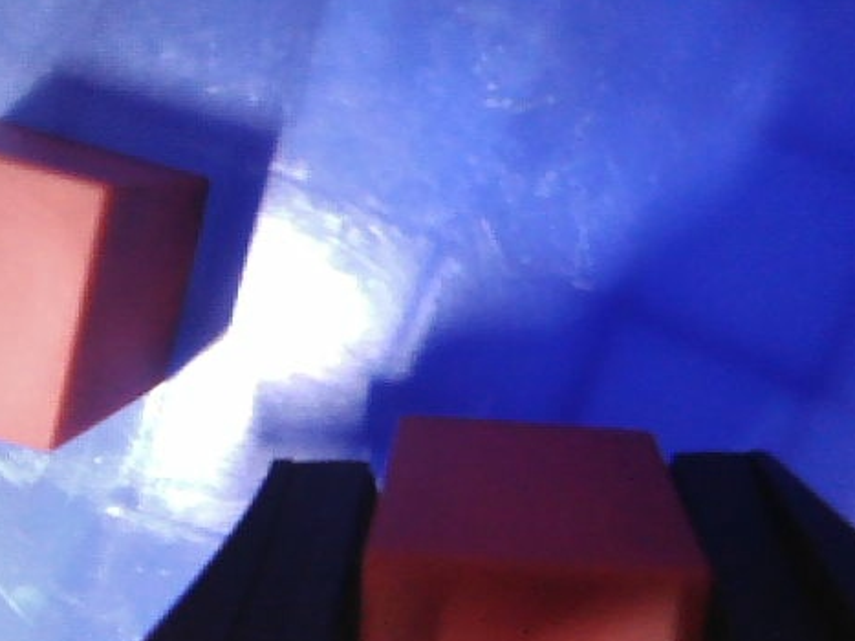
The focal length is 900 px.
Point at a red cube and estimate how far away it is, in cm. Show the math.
Position in the image: (539, 577)
Opposite edges: (363, 580), (709, 580)
Apparent size = 709 − 363 = 346 px
Actual size ≈ 3.3 cm
Depth = focal length × actual size ÷ apparent size = 900 × 3.3 ÷ 346 = 8.6 cm
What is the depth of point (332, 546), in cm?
9.2
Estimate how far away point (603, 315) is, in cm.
14.6
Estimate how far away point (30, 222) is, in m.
0.109
